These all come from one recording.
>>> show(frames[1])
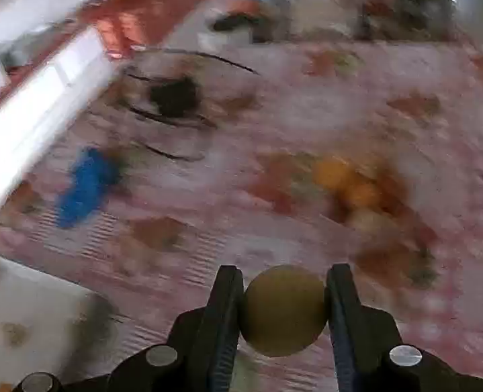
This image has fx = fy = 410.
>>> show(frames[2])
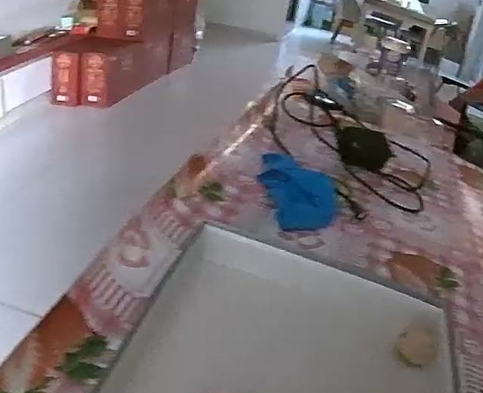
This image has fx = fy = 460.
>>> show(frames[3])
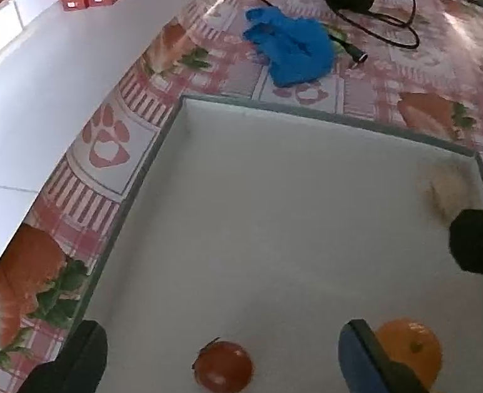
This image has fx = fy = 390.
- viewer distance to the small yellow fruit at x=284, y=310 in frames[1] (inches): 4.2
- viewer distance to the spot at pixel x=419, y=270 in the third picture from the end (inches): 13.1
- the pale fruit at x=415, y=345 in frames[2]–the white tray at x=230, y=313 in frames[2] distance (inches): 5.4
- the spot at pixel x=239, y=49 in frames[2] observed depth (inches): 152.2
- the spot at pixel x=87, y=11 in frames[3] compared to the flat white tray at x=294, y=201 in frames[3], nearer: flat white tray at x=294, y=201 in frames[3]
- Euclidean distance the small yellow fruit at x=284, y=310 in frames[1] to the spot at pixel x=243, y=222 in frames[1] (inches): 12.6
